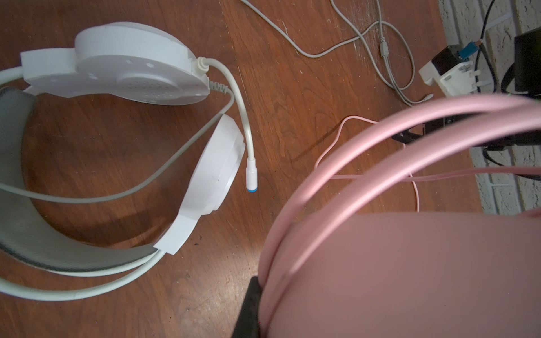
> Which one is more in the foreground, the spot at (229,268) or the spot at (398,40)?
spot at (229,268)
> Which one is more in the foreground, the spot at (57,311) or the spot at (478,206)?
spot at (57,311)
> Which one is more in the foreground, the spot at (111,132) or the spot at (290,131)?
spot at (111,132)
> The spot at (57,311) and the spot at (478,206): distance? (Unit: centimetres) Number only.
85.3
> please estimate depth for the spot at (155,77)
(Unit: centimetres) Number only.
15.3
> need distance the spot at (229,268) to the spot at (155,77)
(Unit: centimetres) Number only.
21.1
